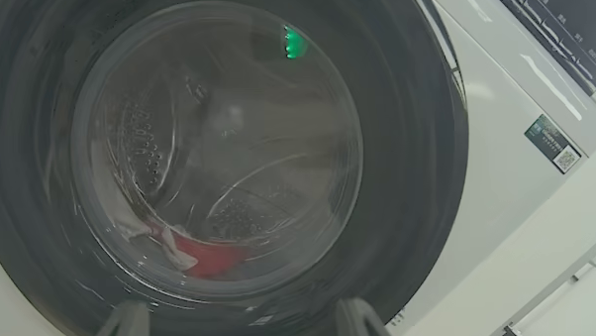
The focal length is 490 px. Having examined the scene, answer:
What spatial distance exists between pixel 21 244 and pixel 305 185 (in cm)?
26.6

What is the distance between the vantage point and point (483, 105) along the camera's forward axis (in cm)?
44.8

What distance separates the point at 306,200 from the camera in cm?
45.7

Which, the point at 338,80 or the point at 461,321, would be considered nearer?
the point at 338,80

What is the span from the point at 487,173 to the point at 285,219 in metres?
0.18

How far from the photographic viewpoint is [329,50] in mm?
416

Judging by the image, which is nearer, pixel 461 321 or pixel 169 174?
pixel 169 174

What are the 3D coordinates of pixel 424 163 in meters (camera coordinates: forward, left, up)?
(0.413, -0.100, 0.002)

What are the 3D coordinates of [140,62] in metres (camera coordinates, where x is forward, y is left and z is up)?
(0.423, 0.135, 0.089)

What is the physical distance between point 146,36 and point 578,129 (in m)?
0.38

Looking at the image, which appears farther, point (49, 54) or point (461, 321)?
point (461, 321)

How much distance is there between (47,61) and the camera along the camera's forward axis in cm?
39.7

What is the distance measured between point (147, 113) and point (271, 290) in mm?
202

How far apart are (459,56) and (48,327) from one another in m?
0.45

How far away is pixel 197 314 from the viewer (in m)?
0.45

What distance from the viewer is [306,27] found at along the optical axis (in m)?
0.41

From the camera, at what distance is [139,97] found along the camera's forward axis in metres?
0.43

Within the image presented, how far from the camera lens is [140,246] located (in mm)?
464

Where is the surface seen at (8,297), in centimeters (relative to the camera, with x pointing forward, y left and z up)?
(42.7, 28.0, -12.2)

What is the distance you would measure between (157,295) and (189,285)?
33 mm

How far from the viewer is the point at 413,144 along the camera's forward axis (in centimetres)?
41.2
